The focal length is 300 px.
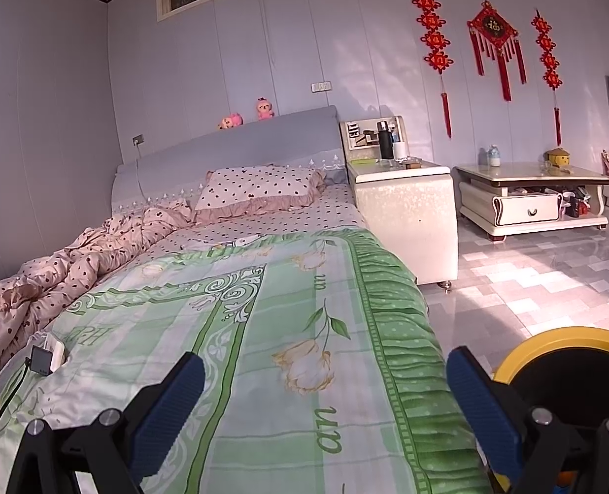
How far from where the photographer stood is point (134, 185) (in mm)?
2259

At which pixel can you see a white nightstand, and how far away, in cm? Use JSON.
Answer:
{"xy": [404, 219], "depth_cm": 131.2}

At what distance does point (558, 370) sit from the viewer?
263 millimetres

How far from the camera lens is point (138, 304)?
730 mm

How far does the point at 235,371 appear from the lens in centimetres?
42.1

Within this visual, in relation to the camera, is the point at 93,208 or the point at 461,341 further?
the point at 93,208

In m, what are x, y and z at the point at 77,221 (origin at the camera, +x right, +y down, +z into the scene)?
(-1.788, -0.234, 1.881)

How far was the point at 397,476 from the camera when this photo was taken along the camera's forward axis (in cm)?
20.1

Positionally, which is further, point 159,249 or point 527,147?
point 527,147

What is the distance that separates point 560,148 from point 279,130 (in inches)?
101.67

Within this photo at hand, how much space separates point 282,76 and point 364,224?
167.4cm

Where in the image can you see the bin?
(564, 480)

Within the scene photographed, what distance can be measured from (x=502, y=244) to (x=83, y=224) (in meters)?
3.126

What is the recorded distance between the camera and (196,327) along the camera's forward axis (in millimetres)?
568

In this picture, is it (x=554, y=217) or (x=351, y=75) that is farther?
(x=351, y=75)

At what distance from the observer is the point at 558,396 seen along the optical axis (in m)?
0.261

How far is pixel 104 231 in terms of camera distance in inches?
67.24

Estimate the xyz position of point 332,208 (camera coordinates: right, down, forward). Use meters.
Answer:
(0.129, -0.181, 1.408)

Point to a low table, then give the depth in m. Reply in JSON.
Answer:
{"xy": [532, 195], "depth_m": 1.665}

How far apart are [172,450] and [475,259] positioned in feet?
6.022
